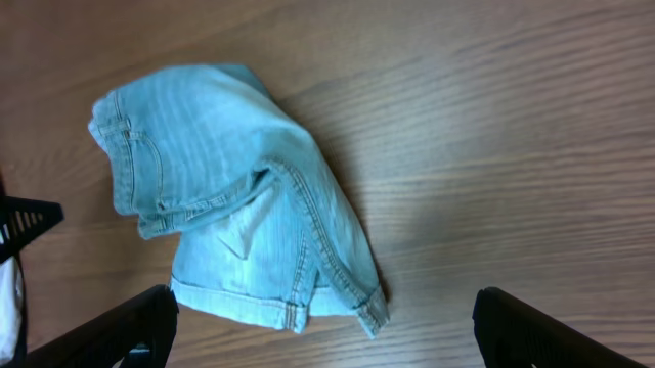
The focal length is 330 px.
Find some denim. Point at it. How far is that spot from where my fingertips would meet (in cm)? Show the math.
Where the fingertips would meet: pixel (323, 304), depth ~ 9.5 cm
Denim: pixel (223, 178), depth ~ 35.6 cm
Ahead = object depth - fingertip depth = 35.6 - 9.5 = 26.1 cm
Right of the fingertips ~ -10.8 cm
Down from the fingertips ~ -3.9 cm
Straight-line distance = sqrt(ahead**2 + right**2 + down**2) = sqrt(26.1**2 + (-10.8)**2 + (-3.9)**2) = 28.5 cm
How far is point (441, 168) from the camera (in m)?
0.35
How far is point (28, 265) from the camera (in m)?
0.53
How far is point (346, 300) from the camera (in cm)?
33.1
